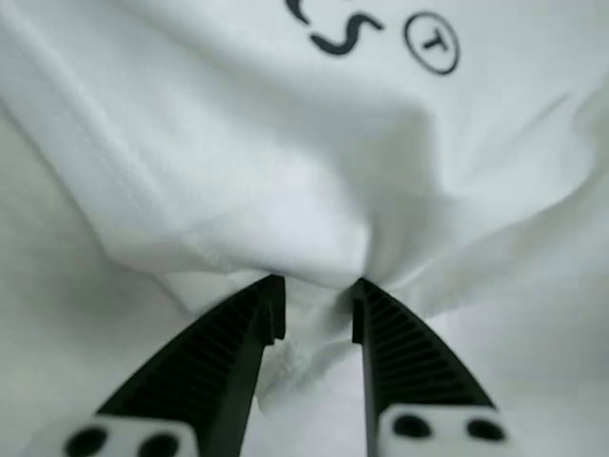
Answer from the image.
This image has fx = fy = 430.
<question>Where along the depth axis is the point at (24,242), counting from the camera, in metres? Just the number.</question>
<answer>0.106</answer>
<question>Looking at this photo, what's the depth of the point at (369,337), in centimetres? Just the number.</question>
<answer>12.8</answer>
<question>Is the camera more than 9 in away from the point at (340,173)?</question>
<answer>No</answer>
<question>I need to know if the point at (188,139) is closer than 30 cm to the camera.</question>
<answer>Yes</answer>
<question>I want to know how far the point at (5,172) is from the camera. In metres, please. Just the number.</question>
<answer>0.100</answer>
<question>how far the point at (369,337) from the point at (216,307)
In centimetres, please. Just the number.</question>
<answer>4.9</answer>
